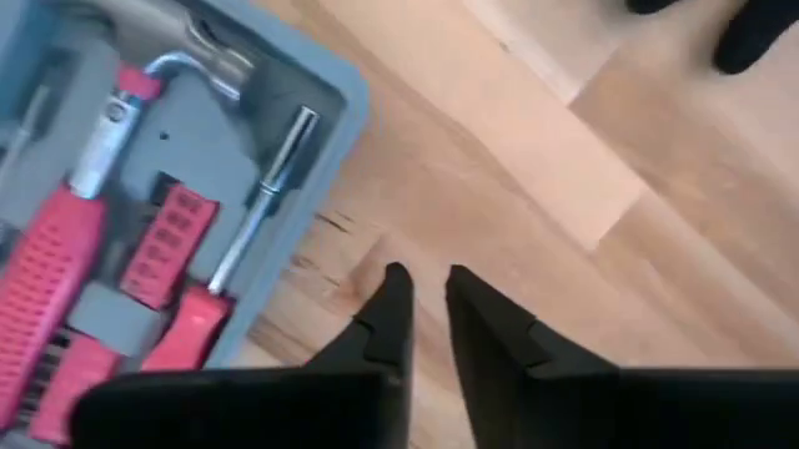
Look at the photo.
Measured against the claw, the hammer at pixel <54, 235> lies left.
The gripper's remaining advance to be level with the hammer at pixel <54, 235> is 42 millimeters.
